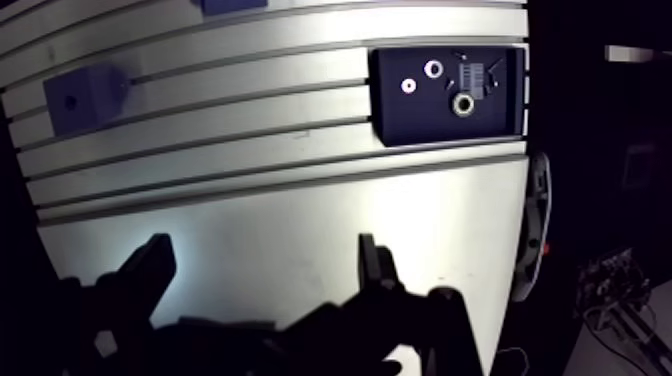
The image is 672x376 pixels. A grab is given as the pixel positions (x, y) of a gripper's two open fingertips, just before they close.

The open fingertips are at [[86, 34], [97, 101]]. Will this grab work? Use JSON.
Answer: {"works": false, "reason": "finger_hits_object"}

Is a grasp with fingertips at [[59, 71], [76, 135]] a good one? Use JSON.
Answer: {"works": true}

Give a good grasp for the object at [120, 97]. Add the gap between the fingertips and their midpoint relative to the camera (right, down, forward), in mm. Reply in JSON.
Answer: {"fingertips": [[75, 65], [97, 129]], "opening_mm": 90, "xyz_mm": [-311, -128, 400]}

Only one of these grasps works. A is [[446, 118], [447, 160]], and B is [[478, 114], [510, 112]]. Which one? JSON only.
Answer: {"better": "A", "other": "too_narrow"}

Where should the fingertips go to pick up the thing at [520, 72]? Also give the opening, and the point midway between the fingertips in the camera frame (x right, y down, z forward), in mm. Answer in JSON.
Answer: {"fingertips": [[456, 128], [456, 150]], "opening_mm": 32, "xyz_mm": [172, -81, 509]}

